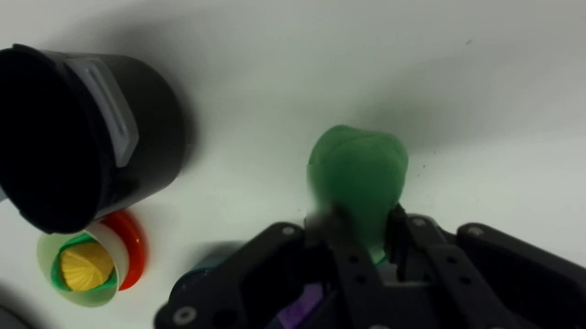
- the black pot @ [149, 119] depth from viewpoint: 20.6cm.
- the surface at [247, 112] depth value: 25.2cm.
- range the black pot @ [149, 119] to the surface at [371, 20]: 15.2cm.
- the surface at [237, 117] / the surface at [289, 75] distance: 5.2cm.
